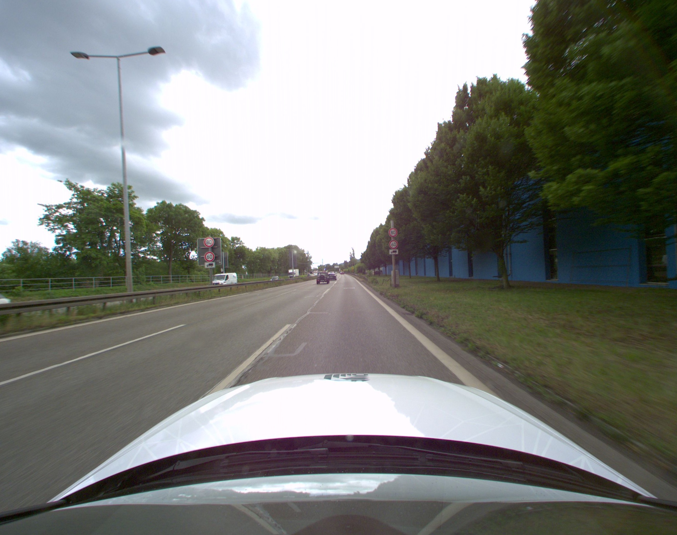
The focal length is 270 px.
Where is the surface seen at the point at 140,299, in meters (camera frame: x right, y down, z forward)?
(-9.92, 1.61, 13.70)

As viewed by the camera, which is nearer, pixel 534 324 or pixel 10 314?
pixel 534 324

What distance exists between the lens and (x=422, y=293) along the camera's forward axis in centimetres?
1575

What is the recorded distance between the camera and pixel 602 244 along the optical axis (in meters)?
15.8

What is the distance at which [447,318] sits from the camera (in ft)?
26.2

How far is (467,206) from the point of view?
14.0 meters

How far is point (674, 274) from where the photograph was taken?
1230 cm

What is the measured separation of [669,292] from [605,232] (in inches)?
234

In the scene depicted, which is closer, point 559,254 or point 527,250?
point 559,254

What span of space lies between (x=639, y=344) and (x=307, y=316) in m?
7.96

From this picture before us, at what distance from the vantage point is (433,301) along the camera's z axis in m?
11.8

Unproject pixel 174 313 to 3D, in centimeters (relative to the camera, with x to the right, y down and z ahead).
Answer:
(-656, 181, 1089)

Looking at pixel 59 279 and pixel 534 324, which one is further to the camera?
pixel 59 279

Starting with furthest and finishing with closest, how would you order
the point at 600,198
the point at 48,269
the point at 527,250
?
the point at 48,269, the point at 527,250, the point at 600,198

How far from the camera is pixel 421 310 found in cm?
989

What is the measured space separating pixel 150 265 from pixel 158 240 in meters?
3.88

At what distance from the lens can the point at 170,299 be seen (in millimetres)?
14138

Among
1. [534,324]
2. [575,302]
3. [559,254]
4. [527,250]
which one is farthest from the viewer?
[527,250]

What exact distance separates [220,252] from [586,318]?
2044cm

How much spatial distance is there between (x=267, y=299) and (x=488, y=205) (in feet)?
47.9

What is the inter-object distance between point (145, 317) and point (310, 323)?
21.6 feet

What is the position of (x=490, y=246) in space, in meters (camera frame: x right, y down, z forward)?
(9.56, -1.30, 16.79)

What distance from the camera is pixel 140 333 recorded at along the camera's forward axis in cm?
718
